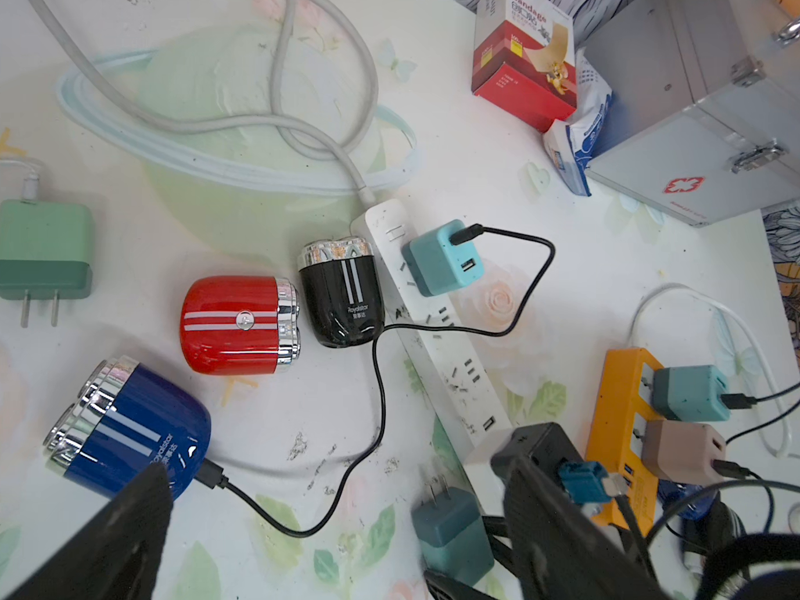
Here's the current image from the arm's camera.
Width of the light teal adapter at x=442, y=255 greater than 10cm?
No.
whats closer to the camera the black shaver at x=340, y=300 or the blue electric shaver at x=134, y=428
The blue electric shaver.
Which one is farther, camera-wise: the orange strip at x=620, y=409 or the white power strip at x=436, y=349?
The orange strip.
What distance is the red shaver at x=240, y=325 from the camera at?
22.8cm.
